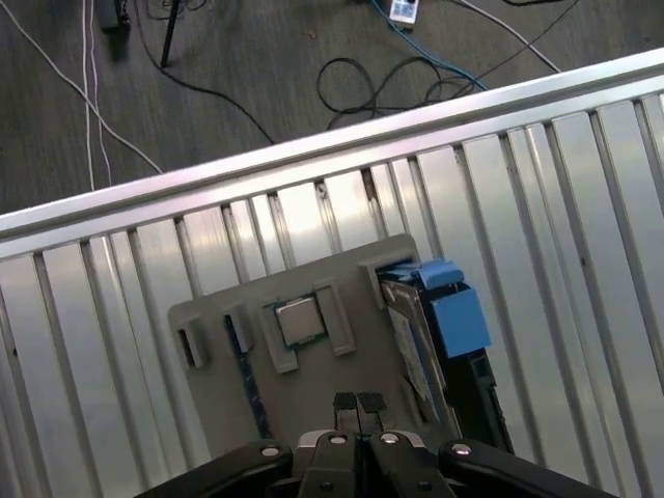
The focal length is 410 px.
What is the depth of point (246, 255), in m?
0.340
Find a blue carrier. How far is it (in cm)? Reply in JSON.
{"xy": [457, 316], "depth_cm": 18.0}
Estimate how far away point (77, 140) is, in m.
1.188
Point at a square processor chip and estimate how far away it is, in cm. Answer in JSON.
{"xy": [301, 323], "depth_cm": 32.1}
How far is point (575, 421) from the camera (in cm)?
34.0
